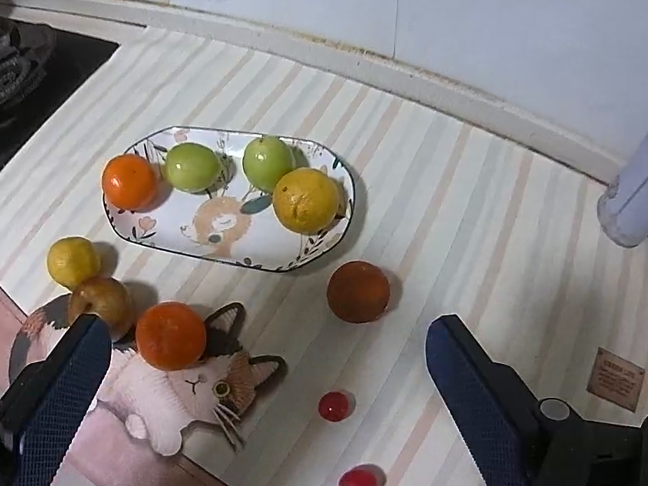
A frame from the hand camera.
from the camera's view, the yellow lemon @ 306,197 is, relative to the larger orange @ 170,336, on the right.
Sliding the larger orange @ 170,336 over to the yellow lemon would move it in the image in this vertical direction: up.
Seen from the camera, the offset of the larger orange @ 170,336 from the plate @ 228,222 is 2 in to the left, 4 in down and 4 in back.
